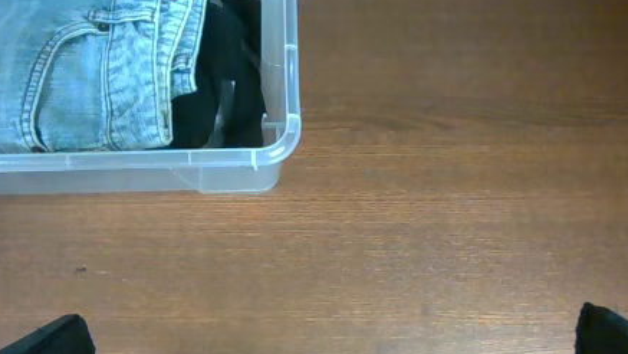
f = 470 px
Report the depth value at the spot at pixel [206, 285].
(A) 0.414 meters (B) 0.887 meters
A

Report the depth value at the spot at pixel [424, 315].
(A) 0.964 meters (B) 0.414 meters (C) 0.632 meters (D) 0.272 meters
B

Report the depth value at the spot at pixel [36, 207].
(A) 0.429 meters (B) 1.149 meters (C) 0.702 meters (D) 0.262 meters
A

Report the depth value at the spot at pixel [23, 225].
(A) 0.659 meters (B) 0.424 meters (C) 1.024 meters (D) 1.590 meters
B

